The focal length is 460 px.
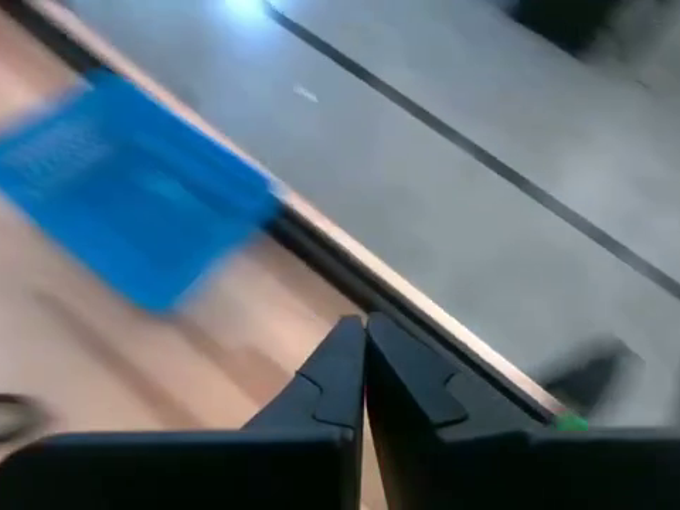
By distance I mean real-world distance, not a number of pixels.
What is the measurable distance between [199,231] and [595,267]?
161.2cm

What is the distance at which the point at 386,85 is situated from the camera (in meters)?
1.894

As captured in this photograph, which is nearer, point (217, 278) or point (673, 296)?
point (217, 278)

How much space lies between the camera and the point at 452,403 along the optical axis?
0.212ft

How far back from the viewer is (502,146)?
6.056 ft

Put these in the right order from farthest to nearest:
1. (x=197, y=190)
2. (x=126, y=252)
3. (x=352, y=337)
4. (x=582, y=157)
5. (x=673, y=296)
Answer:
(x=582, y=157) → (x=673, y=296) → (x=197, y=190) → (x=126, y=252) → (x=352, y=337)

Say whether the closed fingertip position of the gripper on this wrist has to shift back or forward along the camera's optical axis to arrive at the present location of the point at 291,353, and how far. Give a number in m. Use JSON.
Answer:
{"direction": "forward", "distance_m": 0.189}

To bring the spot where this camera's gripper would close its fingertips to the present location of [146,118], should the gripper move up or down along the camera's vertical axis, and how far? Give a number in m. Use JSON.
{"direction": "up", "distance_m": 0.115}

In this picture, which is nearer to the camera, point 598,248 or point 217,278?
point 217,278

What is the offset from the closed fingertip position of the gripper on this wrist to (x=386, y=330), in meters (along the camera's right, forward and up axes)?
(0.002, -0.017, 0.004)

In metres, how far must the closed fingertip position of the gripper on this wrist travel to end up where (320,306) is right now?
0.213

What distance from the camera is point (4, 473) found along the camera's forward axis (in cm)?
3.4

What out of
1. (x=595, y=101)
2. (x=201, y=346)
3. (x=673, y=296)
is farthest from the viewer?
(x=595, y=101)

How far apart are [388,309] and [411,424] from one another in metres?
0.256

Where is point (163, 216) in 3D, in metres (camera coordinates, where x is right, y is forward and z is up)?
(-0.128, 0.328, 0.028)

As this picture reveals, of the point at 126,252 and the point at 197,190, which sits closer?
the point at 126,252

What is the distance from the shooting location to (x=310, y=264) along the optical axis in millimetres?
335

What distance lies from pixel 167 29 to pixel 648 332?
204.9cm

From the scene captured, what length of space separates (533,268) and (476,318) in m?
0.312

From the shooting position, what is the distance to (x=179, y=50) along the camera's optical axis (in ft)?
5.692

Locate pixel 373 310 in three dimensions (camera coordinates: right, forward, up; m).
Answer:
(0.023, 0.324, -0.039)

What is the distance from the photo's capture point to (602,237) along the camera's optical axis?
1688mm

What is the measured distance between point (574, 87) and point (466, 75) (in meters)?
0.563

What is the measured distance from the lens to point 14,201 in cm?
25.4

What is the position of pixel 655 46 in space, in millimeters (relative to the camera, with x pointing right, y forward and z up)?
(1727, 2564, 1147)

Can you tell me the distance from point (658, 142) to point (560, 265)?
101.4cm

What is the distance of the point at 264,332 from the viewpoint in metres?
0.302
